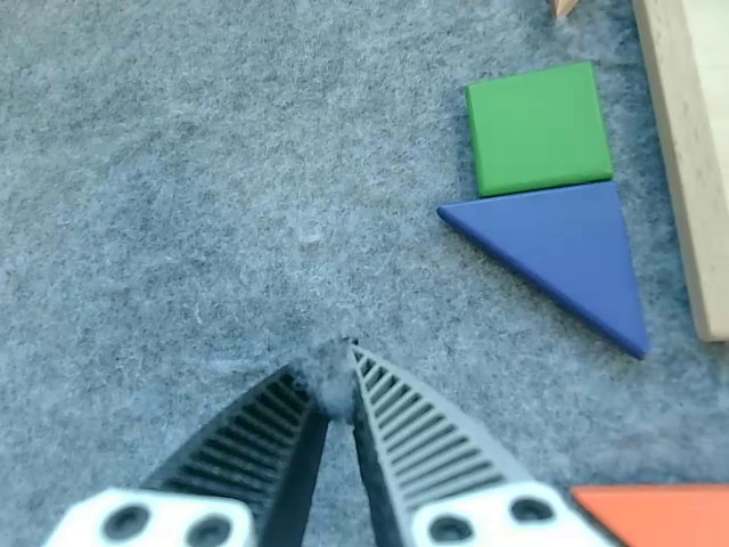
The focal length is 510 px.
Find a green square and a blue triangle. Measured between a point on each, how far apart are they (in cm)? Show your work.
Green square: at (538, 124), depth ≈ 14.0 cm
Blue triangle: at (563, 236), depth ≈ 13.3 cm
Offset across the image ≈ 3.1 cm
Depth offset = 14.0 - 13.3 = 0.7 cm
Straight-line distance = sqrt(offset across the image^2 + depth offset^2) = sqrt(3.1^2 + 0.7^2) = 3.2 cm
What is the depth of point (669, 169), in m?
0.139
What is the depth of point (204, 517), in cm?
7.3
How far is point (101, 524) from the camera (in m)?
0.071
